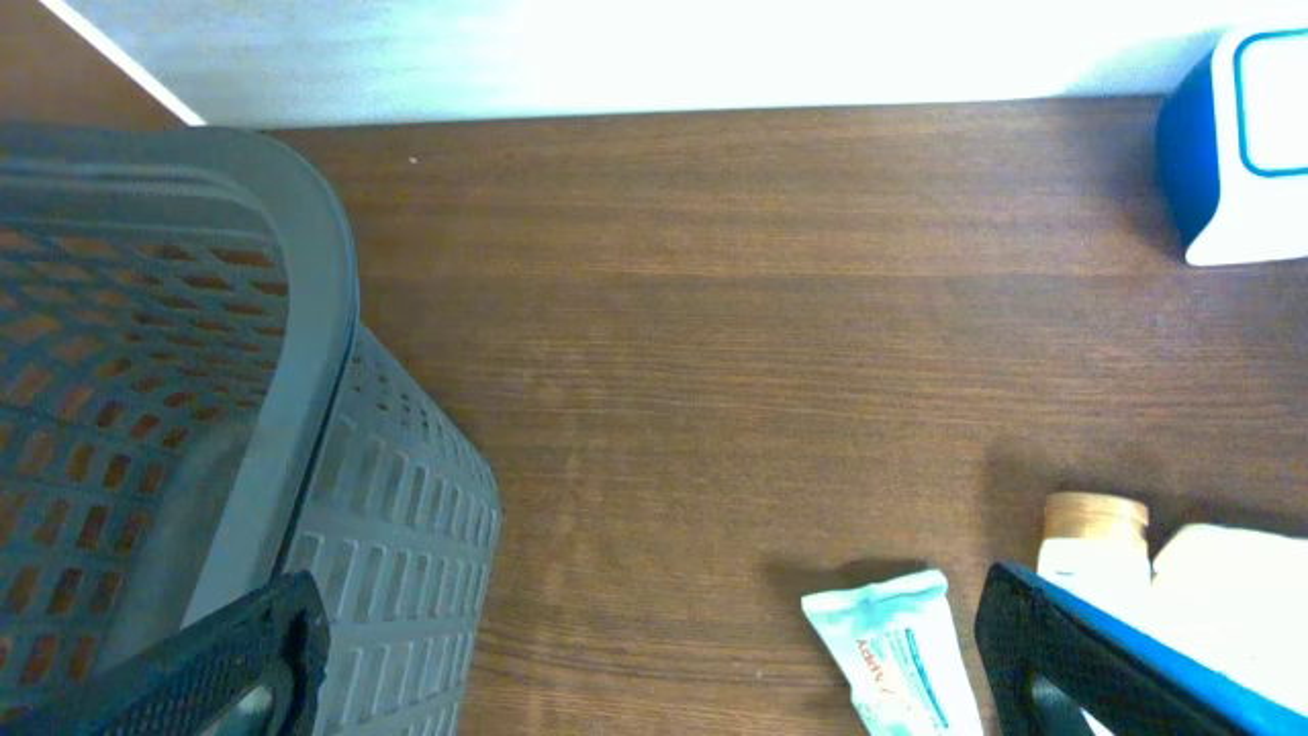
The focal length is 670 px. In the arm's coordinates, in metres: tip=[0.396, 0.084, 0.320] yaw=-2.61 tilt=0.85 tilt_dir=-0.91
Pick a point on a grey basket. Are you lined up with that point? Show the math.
Grey basket: at (274, 487)
Going straight down, the gripper lands at: (730, 627)
Error right in the picture ≈ -0.106 m
Error up in the picture ≈ 0.030 m
Picture right, in the arm's axes = (cos(yaw), sin(yaw)) = (cos(-2.61), sin(-2.61)) = (-0.862, -0.507)
Picture up, in the arm's axes = (-sin(yaw), cos(yaw)) = (0.507, -0.862)
Move = error right · picture right + error up · picture up = -0.106 · (-0.862, -0.507) + 0.030 · (0.507, -0.862) = (0.107, 0.028) m
Goal = tip + move = (0.396, 0.084) + (0.107, 0.028) = (0.503, 0.112) m
Distance to move = √(0.107² + 0.028²) = 0.111 m
Lined up (within 0.02 m)? 0.111 ≥ 0.02, so no
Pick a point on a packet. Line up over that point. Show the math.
Packet: at (883, 624)
Going straight down, the gripper lands at: (730, 627)
Error right in the picture ≈ 0.084 m
Error up in the picture ≈ 0.002 m
Picture right, in the arm's axes = (cos(yaw), sin(yaw)) = (cos(-2.61), sin(-2.61)) = (-0.862, -0.507)
Picture up, in the arm's axes = (-sin(yaw), cos(yaw)) = (0.507, -0.862)
Move = error right · picture right + error up · picture up = 0.084 · (-0.862, -0.507) + 0.002 · (0.507, -0.862) = (-0.071, -0.044) m
Goal = tip + move = (0.396, 0.084) + (-0.071, -0.044) = (0.325, 0.040) m
Distance to move = √((-0.071)² + (-0.044)²) = 0.084 m
Lined up before moving (within 0.02 m)? 0.084 ≥ 0.02, so no
